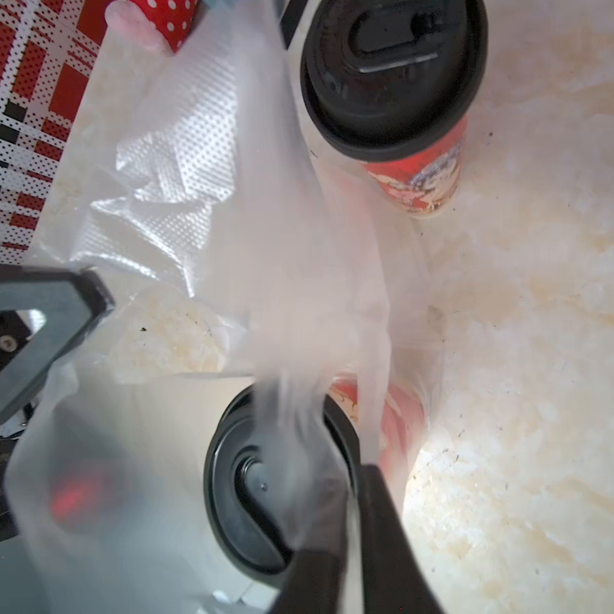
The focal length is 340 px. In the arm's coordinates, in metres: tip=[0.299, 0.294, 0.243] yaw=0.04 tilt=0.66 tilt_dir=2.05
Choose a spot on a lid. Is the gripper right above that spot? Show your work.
Lid: at (394, 58)
Spot straight below the gripper: (429, 394)
Offset right in the picture ≈ 0.006 m, after correcting for the viewing angle (in raw pixels, the point is left of the landing spot)
Offset up in the picture ≈ 0.154 m
Picture right, in the arm's axes = (cos(yaw), sin(yaw)) = (cos(0.04), sin(0.04)) = (0.999, 0.040)
Picture up, in the arm's axes = (-sin(yaw), cos(yaw)) = (-0.040, 0.999)
Move = offset right × picture right + offset up × picture up = 0.006 × (0.999, 0.040) + 0.154 × (-0.040, 0.999) = (0.000, 0.154) m
Goal = tip + move = (0.299, 0.294) + (0.000, 0.154) = (0.299, 0.448) m
Length of the move = √(0.000² + 0.154²) = 0.154 m
Lined up (within 0.02 m)? 0.154 ≥ 0.02, so no
